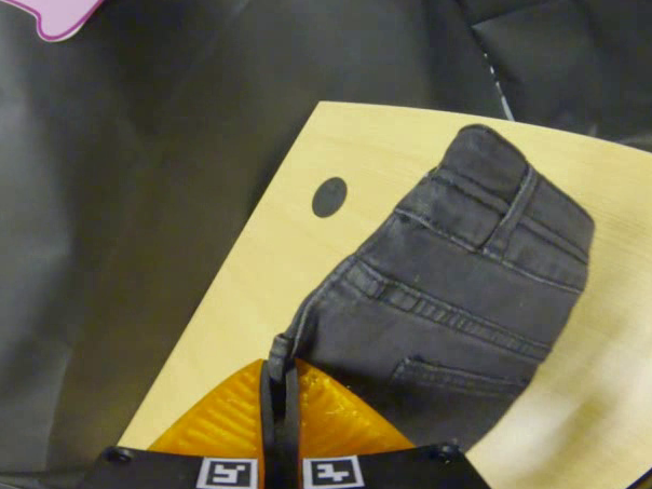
Input: Pixel (x=363, y=357) or pixel (x=448, y=449), farther from camera?
Output: Pixel (x=363, y=357)
Input: Estimate depth: pixel (x=347, y=428).
Output: 9.2cm
Input: I want to know how far pixel (x=83, y=48) is from the camera.
Output: 30.9cm
Input: How much is the distance from pixel (x=83, y=48) to pixel (x=363, y=357)?
Output: 49.5cm
Input: am i right that pixel (x=249, y=434) is further from camera than pixel (x=321, y=481)
Output: Yep
Input: Calculate the distance from pixel (x=448, y=449) to pixel (x=347, y=428).
Output: 3.3cm
